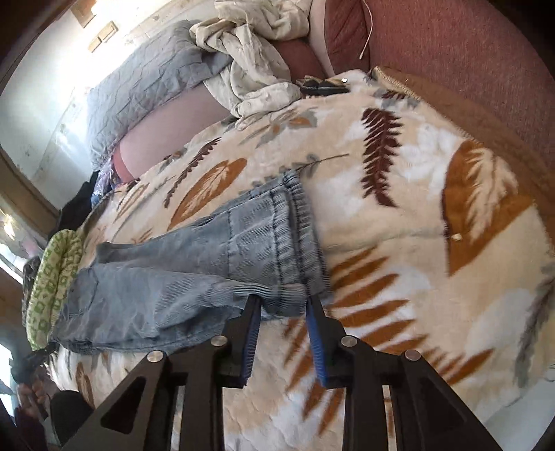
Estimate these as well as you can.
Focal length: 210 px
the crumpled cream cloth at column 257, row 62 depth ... 0.38 m
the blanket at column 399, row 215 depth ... 0.17 m
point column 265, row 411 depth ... 0.13 m
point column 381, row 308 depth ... 0.14 m
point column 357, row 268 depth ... 0.16 m
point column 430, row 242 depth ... 0.14 m
